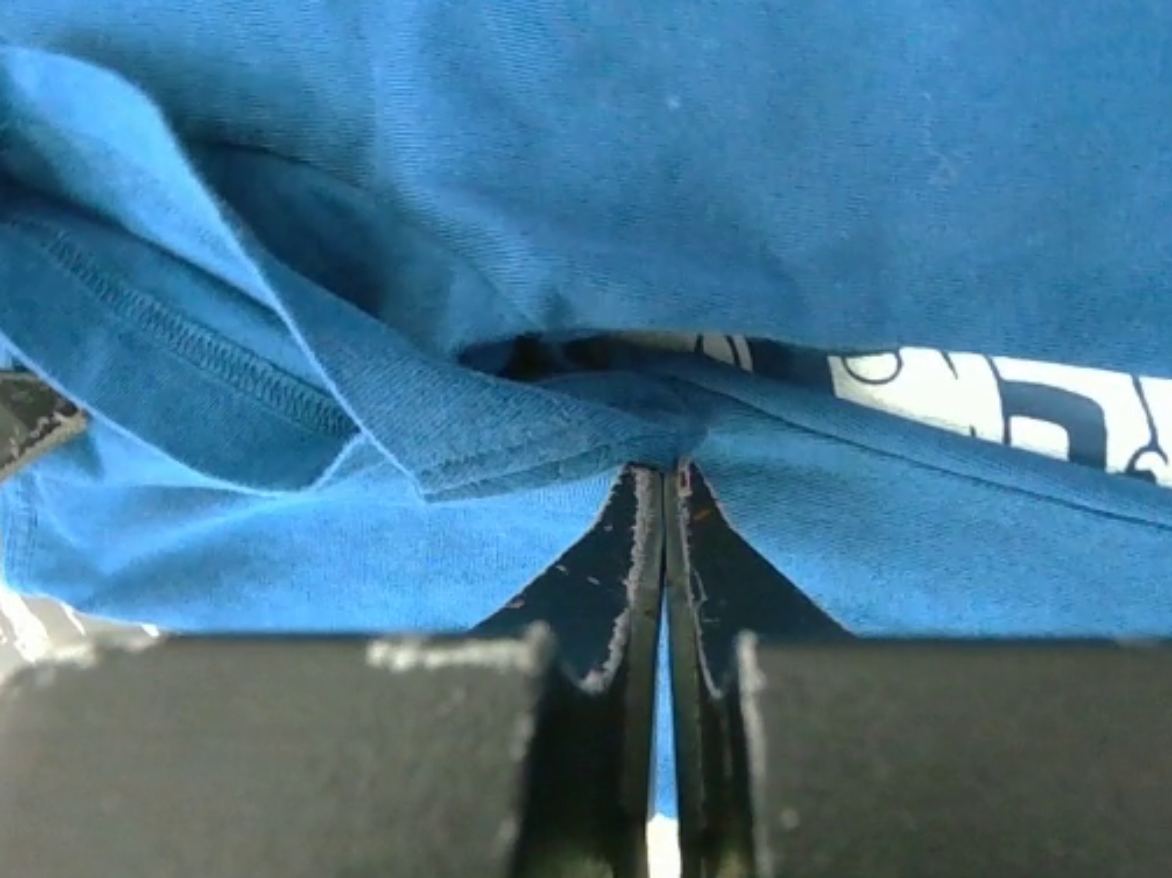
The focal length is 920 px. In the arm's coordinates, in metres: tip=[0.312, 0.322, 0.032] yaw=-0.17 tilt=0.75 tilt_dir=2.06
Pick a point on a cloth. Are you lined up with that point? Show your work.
Cloth: pixel (620, 26)
Where the gripper would land if lowered straight down: (692, 458)
Offset right in the image ≈ -0.005 m
Offset up in the image ≈ 0.070 m
Image right, in the arm's axes = (cos(yaw), sin(yaw)) = (cos(-0.17), sin(-0.17)) = (0.986, -0.169)
Image up, in the arm's axes = (-sin(yaw), cos(yaw)) = (0.169, 0.986)
Move = offset right · image right + offset up · image up = -0.005 · (0.986, -0.169) + 0.070 · (0.169, 0.986) = (0.007, 0.070) m
New position = tip + move = (0.312, 0.322) + (0.007, 0.070) = (0.319, 0.392) m
Distance to move = √(0.007² + 0.070²) = 0.070 m
Lined up (within 0.02 m)? 0.070 ≥ 0.02, so no
